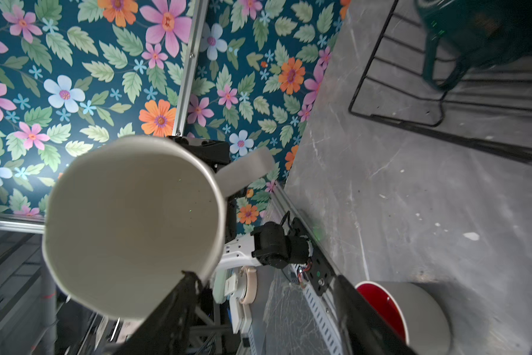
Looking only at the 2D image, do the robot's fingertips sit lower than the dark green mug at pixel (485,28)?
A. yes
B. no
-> A.
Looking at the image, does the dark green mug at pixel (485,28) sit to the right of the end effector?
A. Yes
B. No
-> A.
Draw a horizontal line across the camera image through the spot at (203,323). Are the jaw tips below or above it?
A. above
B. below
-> A.
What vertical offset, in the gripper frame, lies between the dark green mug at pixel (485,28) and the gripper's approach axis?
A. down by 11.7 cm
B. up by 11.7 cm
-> B.
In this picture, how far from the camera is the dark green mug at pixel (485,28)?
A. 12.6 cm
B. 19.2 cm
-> B.
